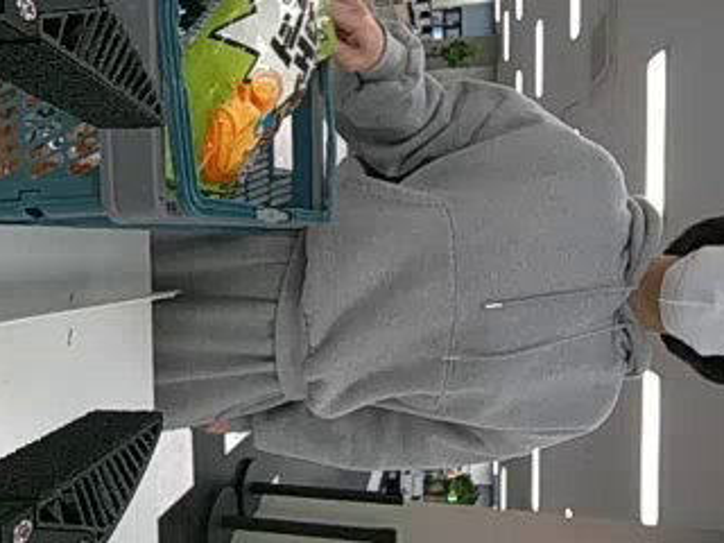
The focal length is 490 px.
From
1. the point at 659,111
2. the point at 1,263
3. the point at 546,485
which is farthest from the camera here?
the point at 546,485

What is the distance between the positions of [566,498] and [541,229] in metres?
6.970

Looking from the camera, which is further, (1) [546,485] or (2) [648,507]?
(1) [546,485]

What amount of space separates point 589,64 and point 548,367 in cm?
595.0

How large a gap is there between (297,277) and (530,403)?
1.143 ft

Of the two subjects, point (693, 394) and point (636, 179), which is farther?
point (636, 179)

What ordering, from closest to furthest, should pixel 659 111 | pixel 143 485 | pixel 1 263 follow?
pixel 1 263
pixel 143 485
pixel 659 111

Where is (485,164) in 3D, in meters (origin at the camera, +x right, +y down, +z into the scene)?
(0.160, -0.140, 0.641)

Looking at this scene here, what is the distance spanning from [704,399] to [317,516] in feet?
8.198

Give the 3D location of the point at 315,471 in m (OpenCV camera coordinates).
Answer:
(-0.400, 1.716, 4.188)

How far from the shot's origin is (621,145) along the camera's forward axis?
457.4cm

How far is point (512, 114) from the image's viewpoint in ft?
2.219

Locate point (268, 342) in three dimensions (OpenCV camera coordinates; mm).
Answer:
(-124, 94, 643)

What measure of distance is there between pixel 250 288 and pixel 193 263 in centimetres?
8.6

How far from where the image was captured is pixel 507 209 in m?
0.620

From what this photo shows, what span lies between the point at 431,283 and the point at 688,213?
3441mm

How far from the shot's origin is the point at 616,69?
4700 millimetres

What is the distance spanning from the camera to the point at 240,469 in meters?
2.708

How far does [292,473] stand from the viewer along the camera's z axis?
3.595 meters

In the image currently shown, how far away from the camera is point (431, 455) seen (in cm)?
74.0

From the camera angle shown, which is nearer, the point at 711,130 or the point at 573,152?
the point at 573,152

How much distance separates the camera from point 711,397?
302.0 centimetres

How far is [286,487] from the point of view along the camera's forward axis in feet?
9.036
